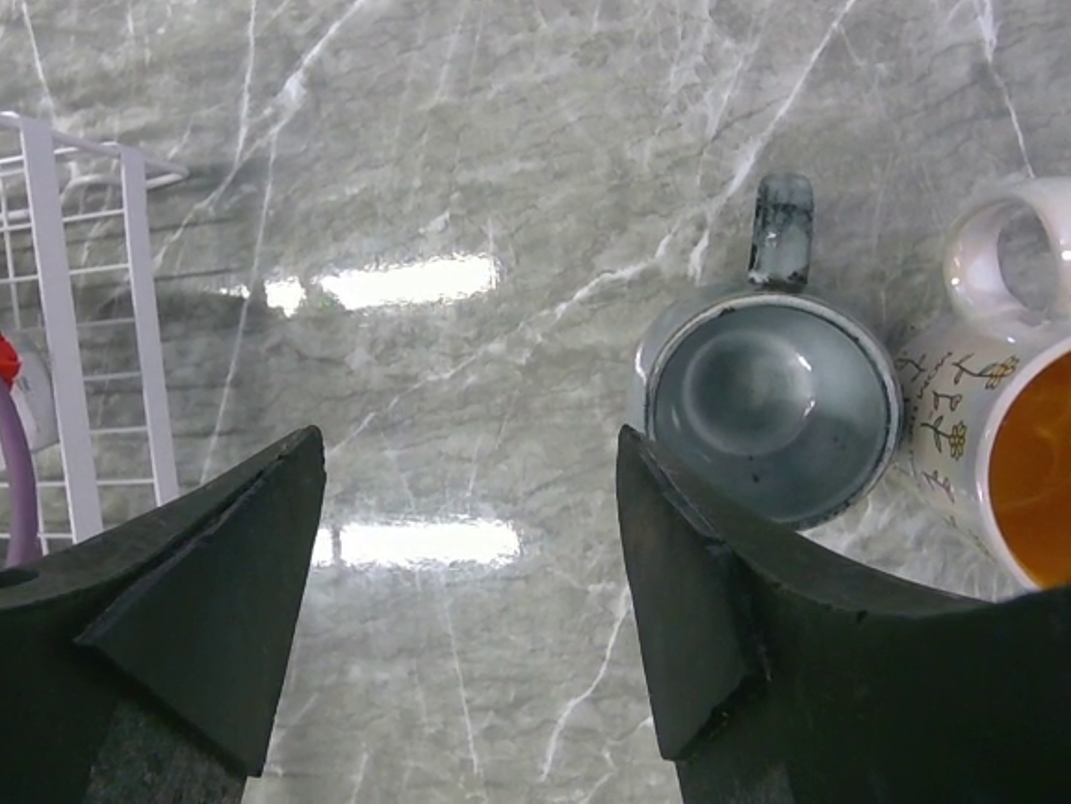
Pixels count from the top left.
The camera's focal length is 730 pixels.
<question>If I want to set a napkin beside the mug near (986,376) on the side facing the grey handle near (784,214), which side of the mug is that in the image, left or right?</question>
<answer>left</answer>
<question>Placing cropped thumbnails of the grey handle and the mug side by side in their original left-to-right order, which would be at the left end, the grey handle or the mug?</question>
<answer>the grey handle</answer>
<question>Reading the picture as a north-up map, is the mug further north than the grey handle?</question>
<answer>no</answer>
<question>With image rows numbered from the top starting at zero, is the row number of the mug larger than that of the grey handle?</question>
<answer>yes</answer>
